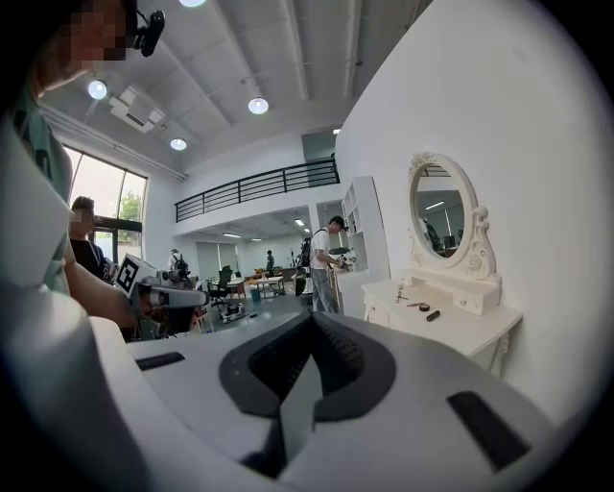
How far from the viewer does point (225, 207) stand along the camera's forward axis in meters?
4.187

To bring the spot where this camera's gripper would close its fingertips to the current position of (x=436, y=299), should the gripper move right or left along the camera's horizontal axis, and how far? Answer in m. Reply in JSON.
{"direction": "right", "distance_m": 0.689}

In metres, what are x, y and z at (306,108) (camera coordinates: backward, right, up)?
(-3.716, -0.090, 4.390)

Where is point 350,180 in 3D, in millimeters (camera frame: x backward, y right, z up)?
(-2674, 815, 1240)

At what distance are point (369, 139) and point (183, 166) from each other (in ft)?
23.073

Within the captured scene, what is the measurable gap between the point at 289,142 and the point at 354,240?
4.027 metres

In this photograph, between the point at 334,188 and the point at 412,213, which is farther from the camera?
the point at 334,188

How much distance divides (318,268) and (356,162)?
1.739 m

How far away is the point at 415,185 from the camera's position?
0.846 metres

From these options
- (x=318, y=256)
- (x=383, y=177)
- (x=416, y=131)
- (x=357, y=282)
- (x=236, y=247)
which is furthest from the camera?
(x=236, y=247)

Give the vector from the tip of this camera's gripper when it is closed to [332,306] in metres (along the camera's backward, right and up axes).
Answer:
(-1.746, 0.319, -0.795)

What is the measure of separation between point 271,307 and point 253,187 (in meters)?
3.500

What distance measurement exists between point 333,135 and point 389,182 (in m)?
4.300

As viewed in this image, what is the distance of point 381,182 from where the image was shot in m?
1.399

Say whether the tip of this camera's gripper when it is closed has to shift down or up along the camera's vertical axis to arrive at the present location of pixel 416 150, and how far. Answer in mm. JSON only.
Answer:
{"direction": "up", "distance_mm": 656}

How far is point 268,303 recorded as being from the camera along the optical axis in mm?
3423

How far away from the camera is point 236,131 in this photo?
409.2 cm

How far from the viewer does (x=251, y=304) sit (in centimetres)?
342.8

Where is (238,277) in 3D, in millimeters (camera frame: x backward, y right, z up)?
(-6978, -3667, -1766)

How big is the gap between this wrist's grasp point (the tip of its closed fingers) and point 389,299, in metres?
0.882

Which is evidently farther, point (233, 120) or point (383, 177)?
point (233, 120)

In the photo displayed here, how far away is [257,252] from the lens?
6.868m

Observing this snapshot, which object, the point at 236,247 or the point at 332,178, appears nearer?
the point at 332,178

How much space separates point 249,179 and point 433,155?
15.563 feet

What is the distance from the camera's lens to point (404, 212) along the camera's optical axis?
1076 mm

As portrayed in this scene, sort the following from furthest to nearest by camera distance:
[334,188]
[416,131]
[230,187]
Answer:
[230,187] → [334,188] → [416,131]

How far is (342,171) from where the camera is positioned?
3.221m
